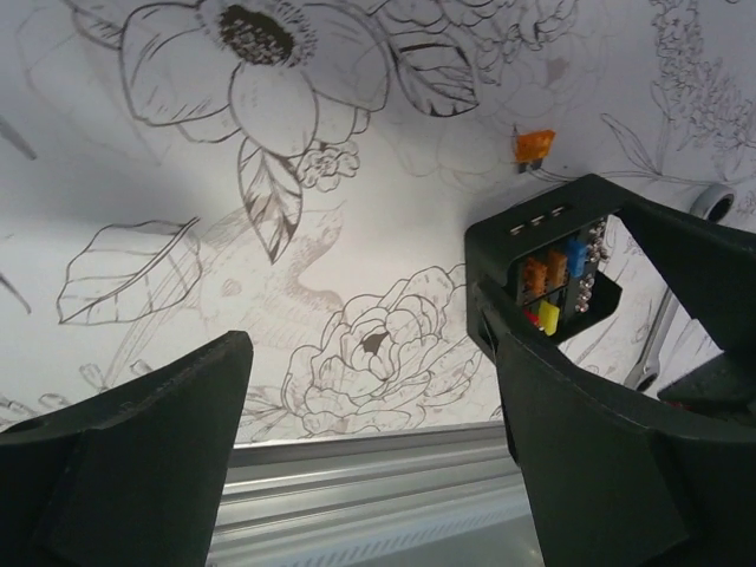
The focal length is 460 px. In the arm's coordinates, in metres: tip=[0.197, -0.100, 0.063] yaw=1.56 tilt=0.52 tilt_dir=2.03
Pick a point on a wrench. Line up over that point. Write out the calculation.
Wrench: pixel (712, 206)
Where the gripper would land: (298, 250)
Offset right in the image: about 0.284 m
Offset up in the image: about -0.040 m, ignoring height (the point only appears above the landing spot because of the viewpoint)
Image right, in the arm's axes = (cos(yaw), sin(yaw)) = (cos(1.56), sin(1.56)) = (0.011, 1.000)
Image up, in the arm's axes = (-sin(yaw), cos(yaw)) = (-1.000, 0.011)
Move = offset right * image right + offset up * image up = 0.284 * (0.011, 1.000) + (-0.040) * (-1.000, 0.011) = (0.043, 0.284) m
New position = tip + move = (0.197, -0.100) + (0.043, 0.284) = (0.240, 0.184) m
Distance to move = sqrt(0.043^2 + 0.284^2) = 0.287 m
Lined up to begin with (within 0.02 m)? 0.287 >= 0.02, so no
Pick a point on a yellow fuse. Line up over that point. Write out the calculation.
Yellow fuse: pixel (547, 312)
Where the gripper would land: (298, 250)
Offset right in the image: about 0.125 m
Offset up in the image: about -0.060 m
Image right, in the arm's axes = (cos(yaw), sin(yaw)) = (cos(1.56), sin(1.56)) = (0.011, 1.000)
Image up, in the arm's axes = (-sin(yaw), cos(yaw)) = (-1.000, 0.011)
Move = offset right * image right + offset up * image up = 0.125 * (0.011, 1.000) + (-0.060) * (-1.000, 0.011) = (0.061, 0.124) m
New position = tip + move = (0.197, -0.100) + (0.061, 0.124) = (0.258, 0.024) m
Distance to move = sqrt(0.061^2 + 0.124^2) = 0.138 m
Lined up to begin with (within 0.02 m)? 0.138 >= 0.02, so no
